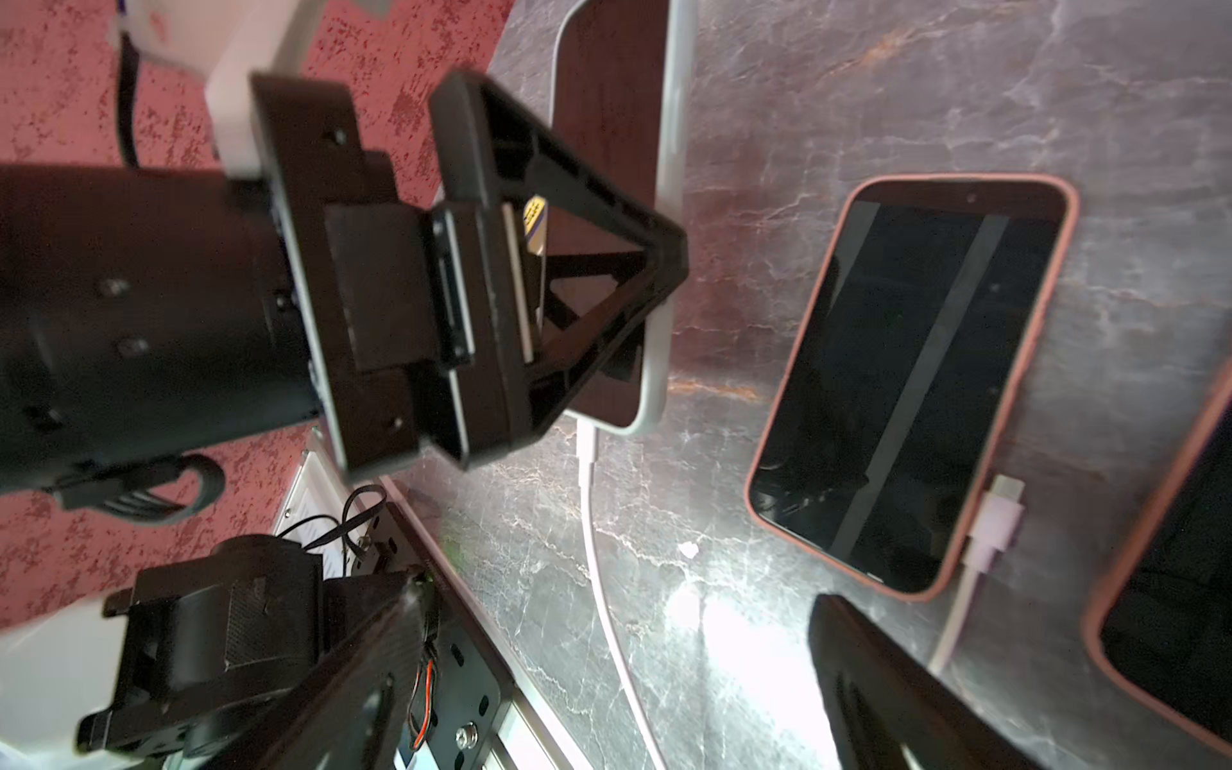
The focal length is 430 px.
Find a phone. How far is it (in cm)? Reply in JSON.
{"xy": [947, 247], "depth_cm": 17.0}
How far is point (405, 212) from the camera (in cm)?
8.9
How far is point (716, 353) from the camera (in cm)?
22.6
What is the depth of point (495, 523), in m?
0.295
